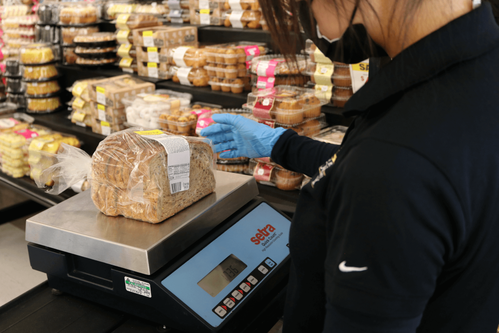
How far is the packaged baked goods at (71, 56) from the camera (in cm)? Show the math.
Edges: (69, 46), (69, 64)
Real size ≈ 14.7 cm
Apparent size = 64 - 46 = 18 px
Focal length ≈ 400 px
Distance from the camera = focal length · real size / apparent size = 400 · 14.7 / 18 = 326.7 cm
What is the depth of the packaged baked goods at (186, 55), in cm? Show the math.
Edges: (172, 56), (206, 56)
Real size ≈ 22.3 cm
Apparent size = 206 - 172 = 34 px
Distance from the camera = focal length · real size / apparent size = 400 · 22.3 / 34 = 262.4 cm
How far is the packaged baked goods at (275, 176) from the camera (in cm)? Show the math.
Edges: (248, 167), (301, 183)
Real size ≈ 28.8 cm
Apparent size = √((301 - 248)² + (183 - 167)²) = 55 px
Distance from the camera = focal length · real size / apparent size = 400 · 28.8 / 55 = 209.5 cm
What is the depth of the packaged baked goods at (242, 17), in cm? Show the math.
Edges: (225, 18), (260, 19)
Real size ≈ 23.5 cm
Apparent size = √((260 - 225)² + (19 - 18)²) = 35 px
Distance from the camera = focal length · real size / apparent size = 400 · 23.5 / 35 = 268.6 cm
